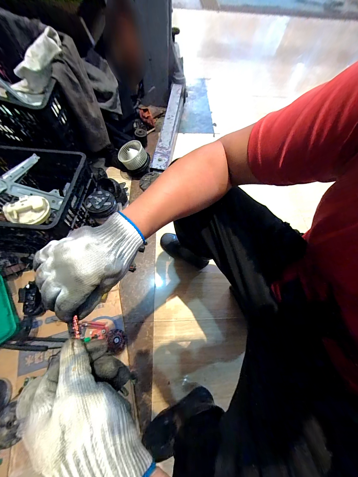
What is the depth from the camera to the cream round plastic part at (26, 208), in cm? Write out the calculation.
Edge pixels: (2, 210), (51, 210)
Actual size parallel to the image plane ≈ 16.2 cm
Size in the image = 51 - 2 = 49 px
Focal length ≈ 170 px
Depth = focal length * actual size / size in the image = 170 * 16.2 / 49 = 56.2 cm
